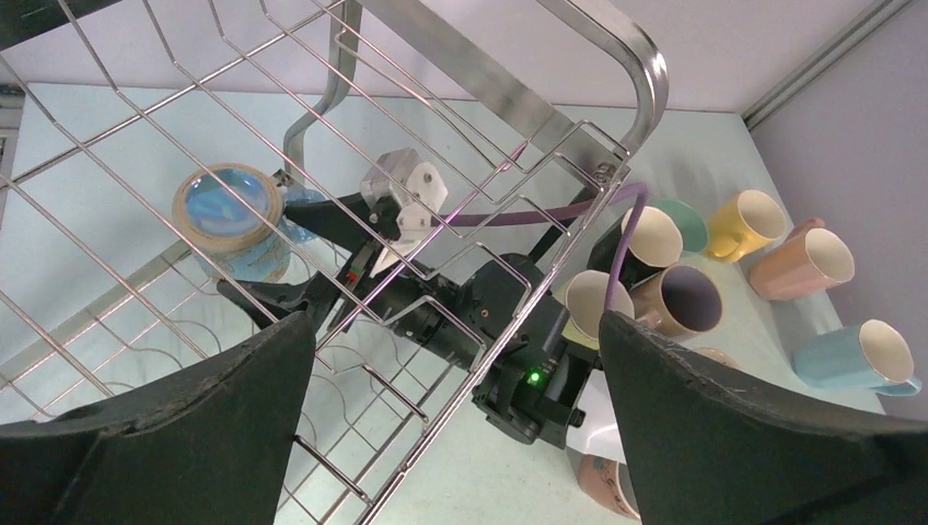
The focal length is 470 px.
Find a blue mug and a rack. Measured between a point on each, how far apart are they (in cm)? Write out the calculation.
Blue mug: at (855, 358), depth ≈ 59.3 cm
Rack: at (79, 338), depth ≈ 42.2 cm
Gap in the image plane ≈ 84.7 cm
Depth gap = 59.3 − 42.2 = 17.1 cm
Distance = √(gap in the image plane² + depth gap²) = √(84.7² + 17.1²) = 86.4 cm
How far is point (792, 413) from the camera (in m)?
0.068
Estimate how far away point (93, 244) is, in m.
0.497
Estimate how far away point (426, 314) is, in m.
0.341
